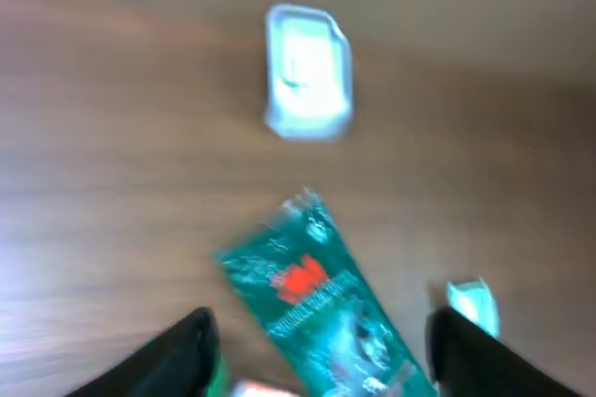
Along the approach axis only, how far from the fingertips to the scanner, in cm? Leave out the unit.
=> 37.2
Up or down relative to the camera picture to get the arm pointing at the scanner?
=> up
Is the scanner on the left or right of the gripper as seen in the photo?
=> left
